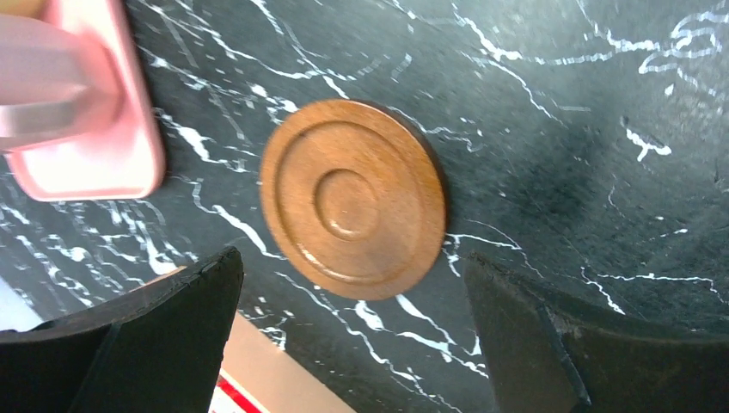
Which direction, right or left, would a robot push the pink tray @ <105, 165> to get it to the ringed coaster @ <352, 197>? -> right
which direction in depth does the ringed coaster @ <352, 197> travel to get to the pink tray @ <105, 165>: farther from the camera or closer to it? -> farther
